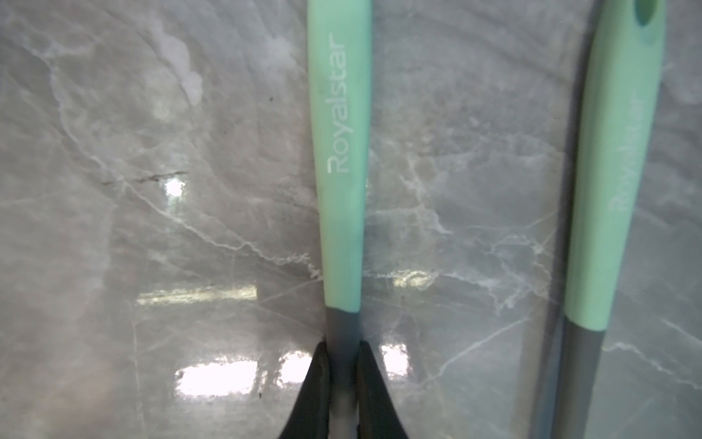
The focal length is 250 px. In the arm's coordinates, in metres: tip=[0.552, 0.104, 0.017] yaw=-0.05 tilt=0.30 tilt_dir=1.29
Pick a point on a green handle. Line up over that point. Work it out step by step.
Green handle: at (340, 53)
Spot straight below the gripper: (345, 354)
Offset right in the picture ≈ -0.004 m
Offset up in the picture ≈ 0.095 m
Picture right, in the arm's axes = (cos(yaw), sin(yaw)) = (cos(-0.05), sin(-0.05)) = (0.999, -0.050)
Picture up, in the arm's axes = (-sin(yaw), cos(yaw)) = (0.050, 0.999)
Move = offset right × picture right + offset up × picture up = -0.004 × (0.999, -0.050) + 0.095 × (0.050, 0.999) = (0.001, 0.095) m
New position = tip + move = (0.552, 0.104) + (0.001, 0.095) = (0.553, 0.199) m
Distance to move = √(0.001² + 0.095²) = 0.095 m
Lined up to begin with (within 0.02 m)? 0.095 ≥ 0.02, so no
